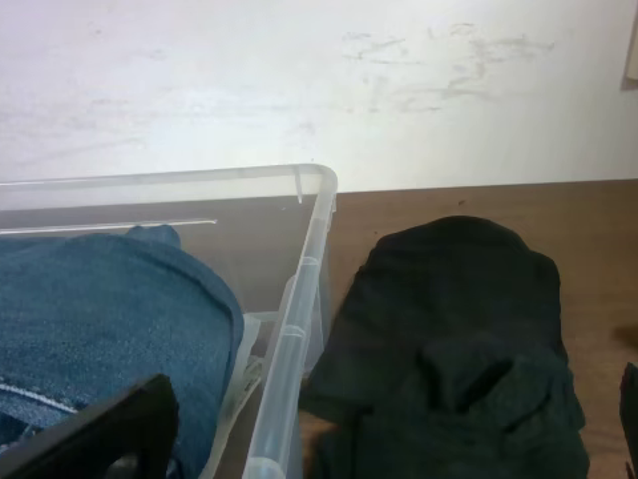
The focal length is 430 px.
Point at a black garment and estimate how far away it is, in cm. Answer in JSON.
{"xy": [441, 381], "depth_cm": 25.3}
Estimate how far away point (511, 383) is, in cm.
23.3
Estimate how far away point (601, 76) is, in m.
0.562
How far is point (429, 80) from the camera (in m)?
0.561
